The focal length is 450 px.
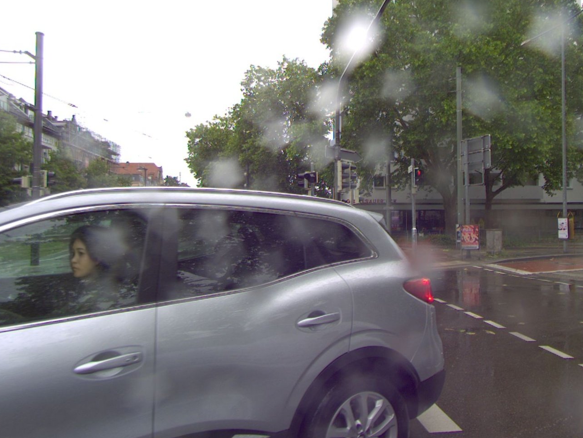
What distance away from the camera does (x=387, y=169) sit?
4097 centimetres

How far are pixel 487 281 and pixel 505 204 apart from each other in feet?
111

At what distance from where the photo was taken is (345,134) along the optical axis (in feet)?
107

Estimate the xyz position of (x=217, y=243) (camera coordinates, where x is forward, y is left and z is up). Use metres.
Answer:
(2.23, 0.37, -0.12)

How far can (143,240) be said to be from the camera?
1.95 metres

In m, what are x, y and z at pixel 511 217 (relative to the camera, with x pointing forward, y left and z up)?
(49.18, -24.54, 0.22)

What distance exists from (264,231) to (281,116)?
54.3 meters

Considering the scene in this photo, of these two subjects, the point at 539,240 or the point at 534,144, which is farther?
the point at 539,240

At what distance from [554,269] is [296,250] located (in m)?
13.3

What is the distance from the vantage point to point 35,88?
15723 millimetres

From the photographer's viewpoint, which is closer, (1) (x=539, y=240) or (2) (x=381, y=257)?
(2) (x=381, y=257)

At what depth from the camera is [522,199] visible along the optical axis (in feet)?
155

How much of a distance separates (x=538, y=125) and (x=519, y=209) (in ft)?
92.2

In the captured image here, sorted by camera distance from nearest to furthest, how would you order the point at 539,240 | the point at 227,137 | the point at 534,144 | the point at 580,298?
the point at 580,298 < the point at 534,144 < the point at 539,240 < the point at 227,137

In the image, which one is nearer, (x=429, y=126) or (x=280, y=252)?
(x=280, y=252)

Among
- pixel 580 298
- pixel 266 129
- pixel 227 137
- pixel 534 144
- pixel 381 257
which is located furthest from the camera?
pixel 227 137

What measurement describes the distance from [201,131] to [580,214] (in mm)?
52410

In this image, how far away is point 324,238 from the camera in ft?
8.20

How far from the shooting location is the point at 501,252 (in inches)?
663

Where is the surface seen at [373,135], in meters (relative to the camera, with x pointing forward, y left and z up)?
(29.77, -5.56, 5.44)

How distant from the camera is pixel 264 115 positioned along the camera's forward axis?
53966 millimetres

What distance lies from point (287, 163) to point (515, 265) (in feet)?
134

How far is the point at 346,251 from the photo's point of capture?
2455 millimetres
